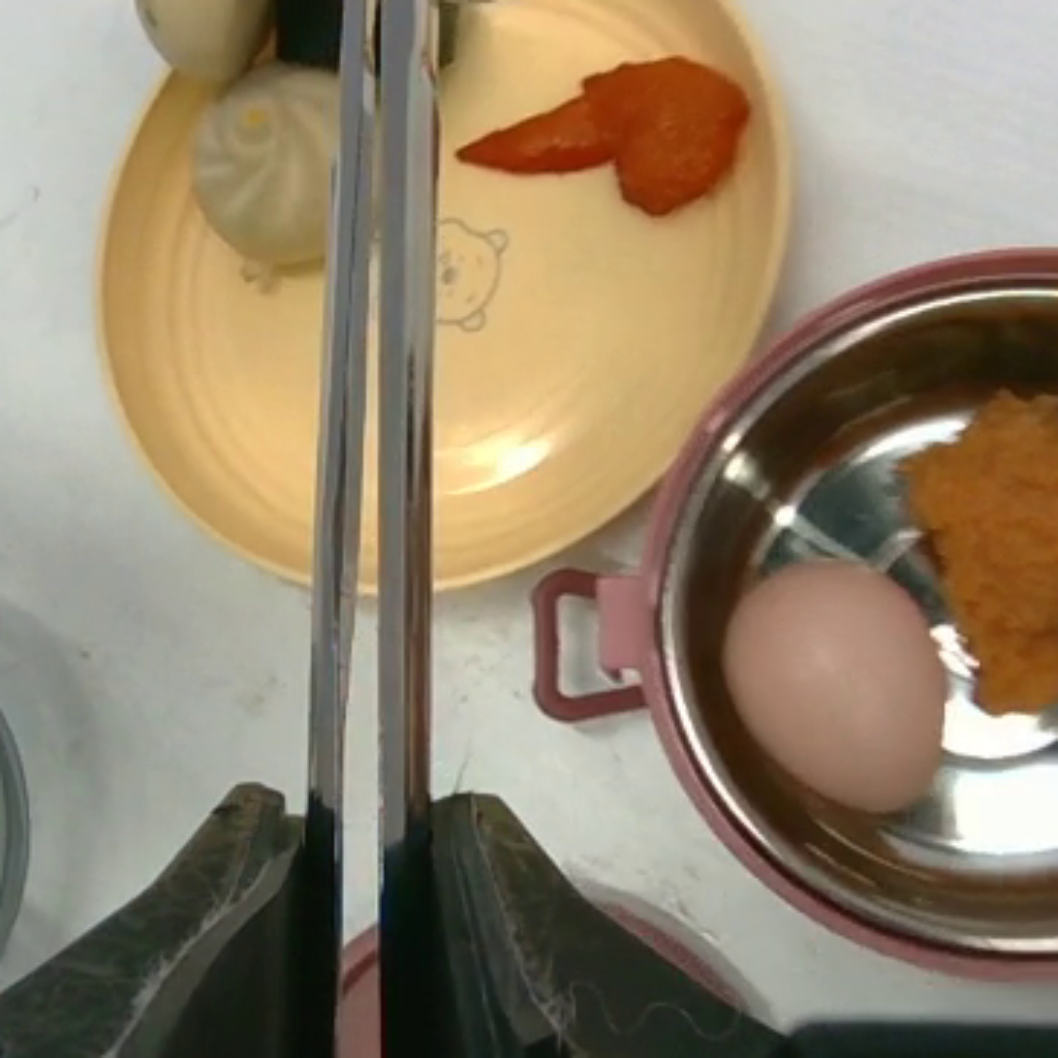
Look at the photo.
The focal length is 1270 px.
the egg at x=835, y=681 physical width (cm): 4.4
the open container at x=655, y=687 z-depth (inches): 10.7
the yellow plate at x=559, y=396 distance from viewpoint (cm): 34.6
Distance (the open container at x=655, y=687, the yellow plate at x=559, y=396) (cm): 10.7
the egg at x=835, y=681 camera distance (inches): 10.9
